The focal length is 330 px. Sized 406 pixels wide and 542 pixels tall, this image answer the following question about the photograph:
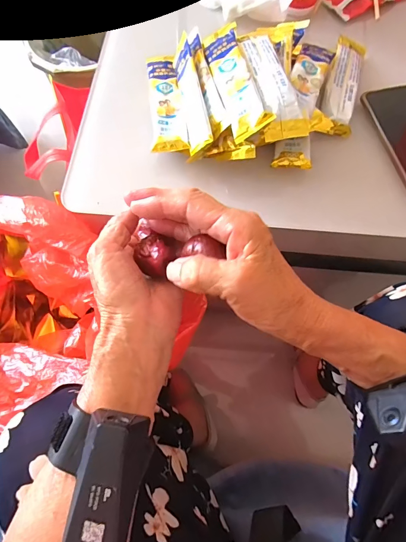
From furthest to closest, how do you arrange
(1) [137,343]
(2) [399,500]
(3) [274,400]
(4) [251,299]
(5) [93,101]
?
1. (3) [274,400]
2. (5) [93,101]
3. (2) [399,500]
4. (1) [137,343]
5. (4) [251,299]

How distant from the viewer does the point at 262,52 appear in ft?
1.210

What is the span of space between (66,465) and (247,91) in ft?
1.171

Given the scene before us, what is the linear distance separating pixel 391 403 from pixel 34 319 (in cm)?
62.7

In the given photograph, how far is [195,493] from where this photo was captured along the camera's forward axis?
1.198ft

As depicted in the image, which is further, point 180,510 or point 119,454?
point 180,510

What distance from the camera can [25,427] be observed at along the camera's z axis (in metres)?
0.267

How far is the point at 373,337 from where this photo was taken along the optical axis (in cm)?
22.3

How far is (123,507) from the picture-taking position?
0.175m

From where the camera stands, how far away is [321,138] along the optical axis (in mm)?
406

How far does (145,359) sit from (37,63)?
71.6 cm

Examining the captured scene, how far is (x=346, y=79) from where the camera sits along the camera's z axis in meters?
0.415

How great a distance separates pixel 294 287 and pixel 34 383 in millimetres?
356

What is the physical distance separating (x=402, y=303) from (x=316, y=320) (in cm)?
12.7

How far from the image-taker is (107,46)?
0.461 m

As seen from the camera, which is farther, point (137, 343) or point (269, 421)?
point (269, 421)

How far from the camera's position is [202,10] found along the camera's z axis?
494 mm

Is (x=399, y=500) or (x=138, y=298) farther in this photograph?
(x=399, y=500)

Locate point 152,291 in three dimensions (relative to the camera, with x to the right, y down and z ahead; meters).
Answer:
(-0.038, 0.016, 0.253)

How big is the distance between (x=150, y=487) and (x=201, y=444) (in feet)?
1.158

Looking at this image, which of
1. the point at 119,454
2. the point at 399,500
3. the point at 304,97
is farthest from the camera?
the point at 304,97

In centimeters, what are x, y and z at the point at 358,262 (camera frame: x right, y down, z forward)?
(21.1, -1.1, 45.1)

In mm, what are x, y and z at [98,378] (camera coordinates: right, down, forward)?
(-70, 72, 222)
